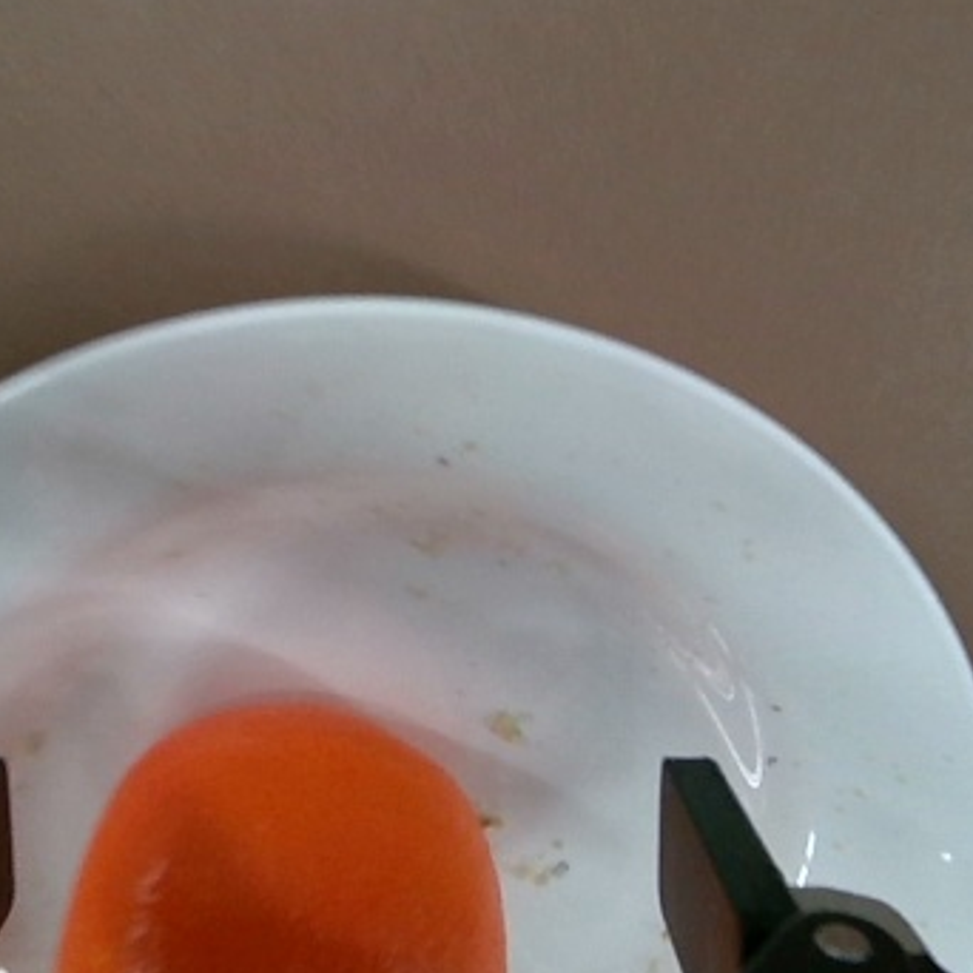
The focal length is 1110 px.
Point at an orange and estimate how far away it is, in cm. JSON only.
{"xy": [285, 880], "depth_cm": 16.6}
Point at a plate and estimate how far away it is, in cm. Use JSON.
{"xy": [342, 439], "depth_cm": 18.1}
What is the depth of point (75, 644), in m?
0.20
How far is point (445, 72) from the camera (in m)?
0.18
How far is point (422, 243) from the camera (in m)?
0.19
